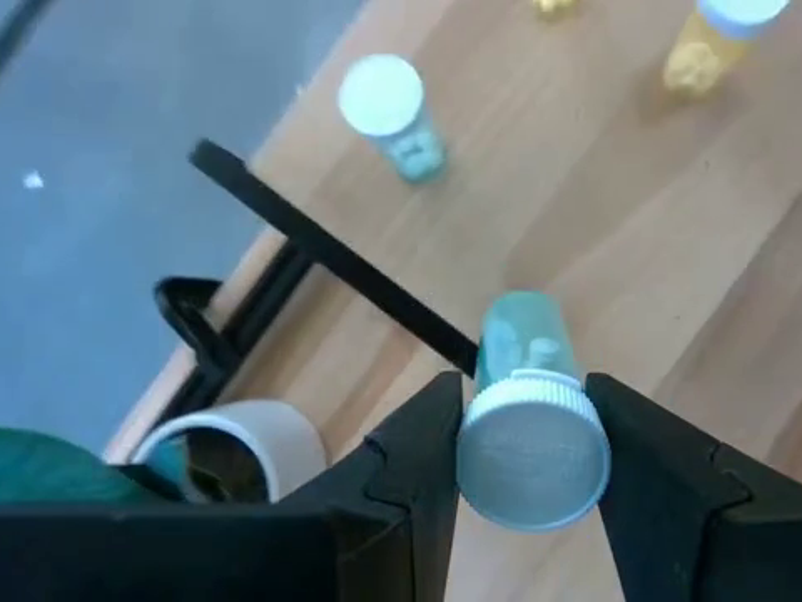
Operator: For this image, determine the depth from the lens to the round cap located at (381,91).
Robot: 6.6 in
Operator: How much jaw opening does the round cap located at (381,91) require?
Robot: 1.1 in
